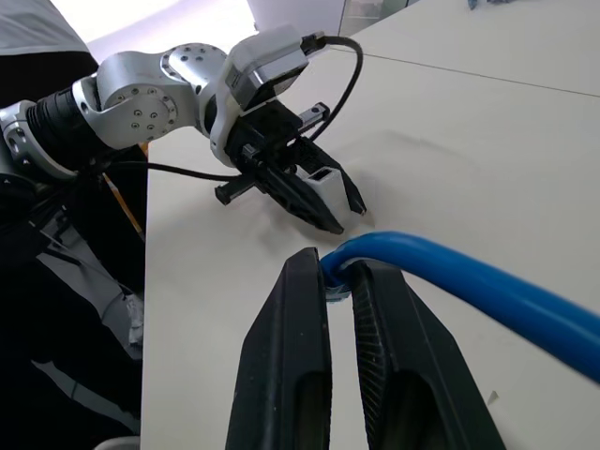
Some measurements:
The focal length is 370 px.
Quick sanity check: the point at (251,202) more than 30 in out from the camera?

No

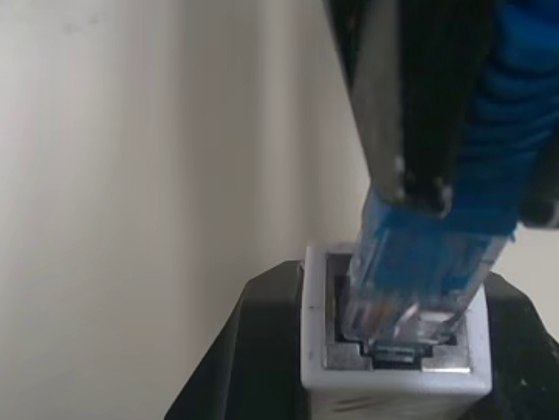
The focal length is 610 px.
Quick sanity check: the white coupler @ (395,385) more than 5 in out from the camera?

No

